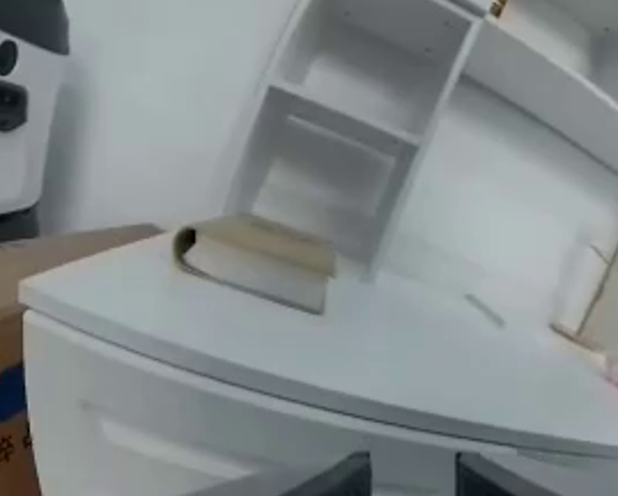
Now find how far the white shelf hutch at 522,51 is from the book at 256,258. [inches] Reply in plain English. Straight-line distance, the book at 256,258 to the white shelf hutch at 522,51: 22.9 in.
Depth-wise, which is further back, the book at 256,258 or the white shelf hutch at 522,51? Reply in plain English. Of the book at 256,258 and the white shelf hutch at 522,51, the more distant from the viewpoint is the white shelf hutch.
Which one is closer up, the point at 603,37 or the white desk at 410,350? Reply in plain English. For the point at 603,37 versus the white desk at 410,350, closer to the camera is the white desk at 410,350.
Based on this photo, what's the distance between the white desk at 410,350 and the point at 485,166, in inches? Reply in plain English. The estimated distance from the point at 485,166 to the white desk at 410,350 is 24.2 in.
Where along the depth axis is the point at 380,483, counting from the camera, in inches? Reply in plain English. The point at 380,483 is at a depth of 8.7 in.
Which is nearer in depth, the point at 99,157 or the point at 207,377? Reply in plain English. Comparing the point at 99,157 and the point at 207,377, the smaller distance from the camera belongs to the point at 207,377.
